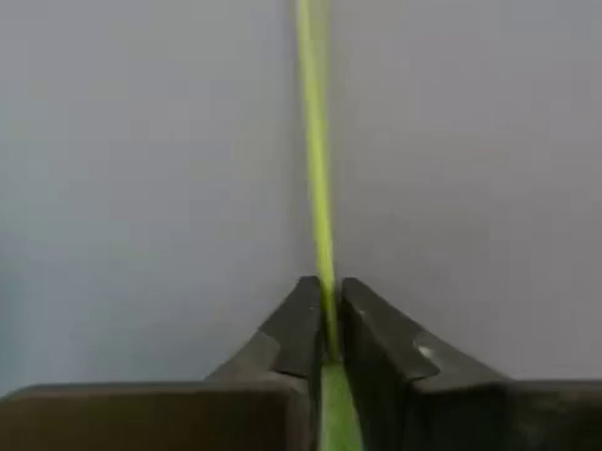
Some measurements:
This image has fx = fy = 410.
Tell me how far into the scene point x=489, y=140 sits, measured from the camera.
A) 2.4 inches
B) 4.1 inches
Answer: B
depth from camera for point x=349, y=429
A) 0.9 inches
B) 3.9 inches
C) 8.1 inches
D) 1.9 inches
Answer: B
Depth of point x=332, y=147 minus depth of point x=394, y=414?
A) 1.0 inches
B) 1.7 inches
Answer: B
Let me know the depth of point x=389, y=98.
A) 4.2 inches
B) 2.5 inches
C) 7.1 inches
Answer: A
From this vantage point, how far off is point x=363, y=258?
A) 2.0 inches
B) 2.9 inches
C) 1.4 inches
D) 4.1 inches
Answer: D
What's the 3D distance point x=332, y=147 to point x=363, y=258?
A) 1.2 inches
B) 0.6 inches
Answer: A
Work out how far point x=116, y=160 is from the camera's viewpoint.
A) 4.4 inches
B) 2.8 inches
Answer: A
